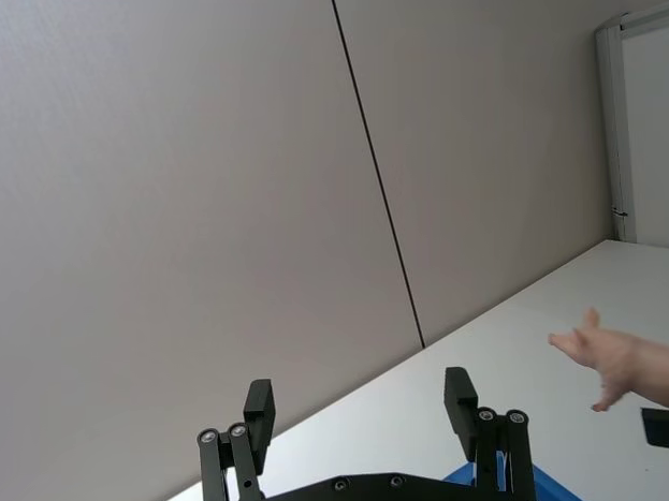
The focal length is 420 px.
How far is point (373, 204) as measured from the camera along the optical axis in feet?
1.80

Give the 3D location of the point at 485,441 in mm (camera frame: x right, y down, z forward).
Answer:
(53, 67, 148)

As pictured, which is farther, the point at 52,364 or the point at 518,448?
the point at 52,364

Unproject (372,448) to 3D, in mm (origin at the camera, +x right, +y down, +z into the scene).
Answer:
(41, 218, 464)

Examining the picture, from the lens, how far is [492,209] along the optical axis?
2.103 feet

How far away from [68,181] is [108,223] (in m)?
0.05

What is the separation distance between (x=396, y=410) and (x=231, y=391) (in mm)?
199

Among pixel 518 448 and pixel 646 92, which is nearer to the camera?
pixel 518 448

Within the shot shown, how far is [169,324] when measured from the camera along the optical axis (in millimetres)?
462

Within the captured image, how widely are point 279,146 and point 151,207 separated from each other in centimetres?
15.4

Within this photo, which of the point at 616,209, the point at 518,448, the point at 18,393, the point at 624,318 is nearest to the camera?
the point at 518,448

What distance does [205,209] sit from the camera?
0.46 meters

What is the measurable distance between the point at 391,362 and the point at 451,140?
0.32m

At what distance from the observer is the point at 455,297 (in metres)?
0.64

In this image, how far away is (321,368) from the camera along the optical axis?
55.5cm

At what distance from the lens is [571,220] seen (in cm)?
72.3

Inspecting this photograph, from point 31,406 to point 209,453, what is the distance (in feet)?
1.23

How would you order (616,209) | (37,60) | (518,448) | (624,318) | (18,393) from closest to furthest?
(518,448) < (37,60) < (18,393) < (624,318) < (616,209)

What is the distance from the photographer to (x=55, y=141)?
1.273 ft

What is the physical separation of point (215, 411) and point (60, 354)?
17.7 cm

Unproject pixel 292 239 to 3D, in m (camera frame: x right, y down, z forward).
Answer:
(-0.050, -0.013, 0.509)

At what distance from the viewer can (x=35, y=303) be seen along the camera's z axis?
0.40m
